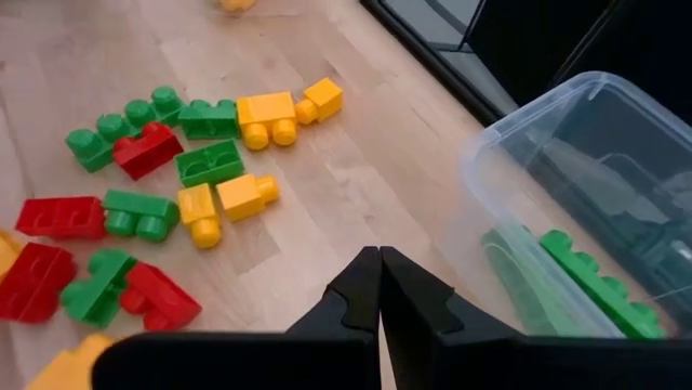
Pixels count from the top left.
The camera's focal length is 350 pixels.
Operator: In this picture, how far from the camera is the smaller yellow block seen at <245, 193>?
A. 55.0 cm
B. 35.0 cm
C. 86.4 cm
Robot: B
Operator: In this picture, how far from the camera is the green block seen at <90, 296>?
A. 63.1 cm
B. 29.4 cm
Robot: B
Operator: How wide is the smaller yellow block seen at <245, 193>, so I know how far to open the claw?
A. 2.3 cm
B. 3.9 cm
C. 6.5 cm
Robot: B
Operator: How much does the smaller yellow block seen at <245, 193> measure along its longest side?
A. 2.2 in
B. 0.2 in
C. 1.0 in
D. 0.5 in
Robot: A
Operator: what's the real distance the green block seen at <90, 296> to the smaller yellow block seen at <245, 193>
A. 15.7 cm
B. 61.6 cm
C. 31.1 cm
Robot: A
